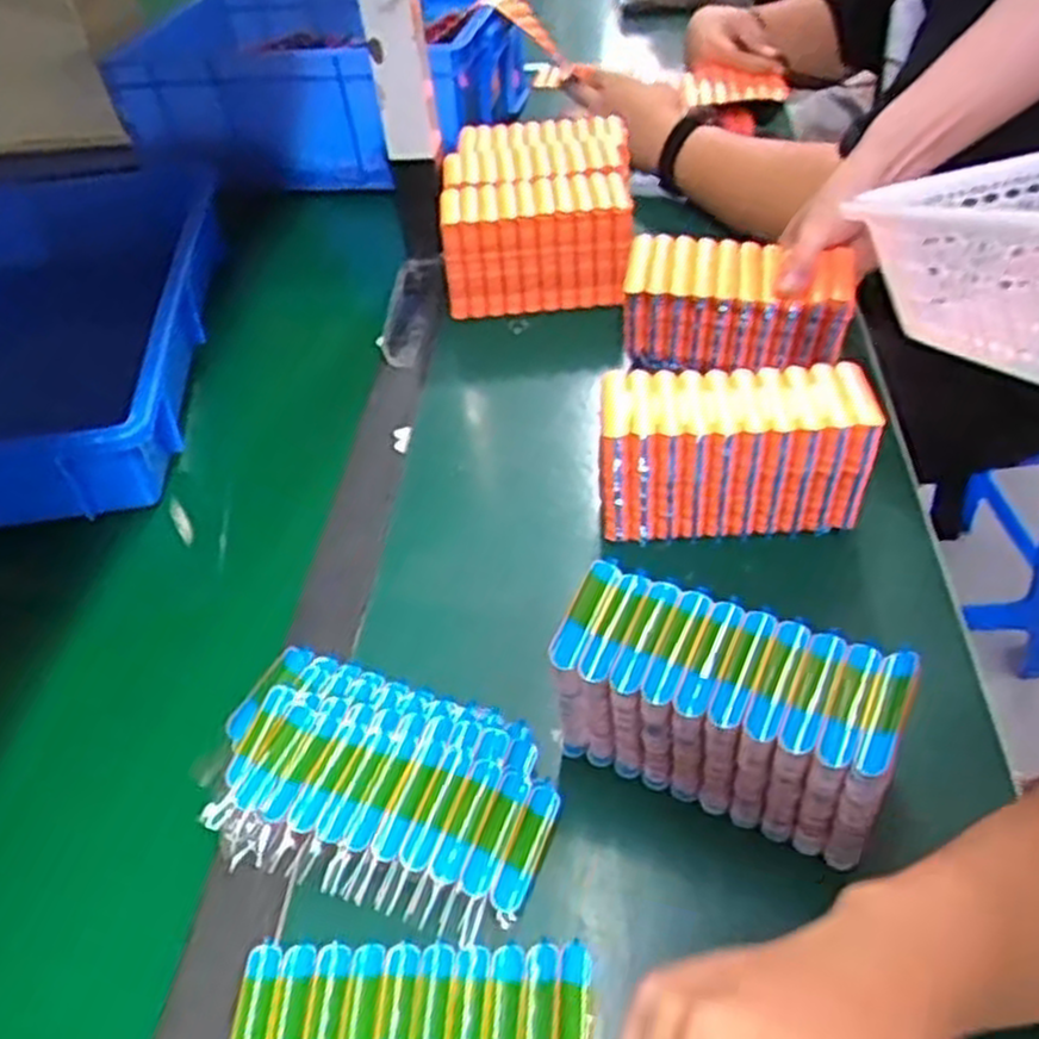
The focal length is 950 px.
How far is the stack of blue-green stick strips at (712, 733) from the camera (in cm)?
45.8
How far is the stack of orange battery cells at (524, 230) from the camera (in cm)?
85.2
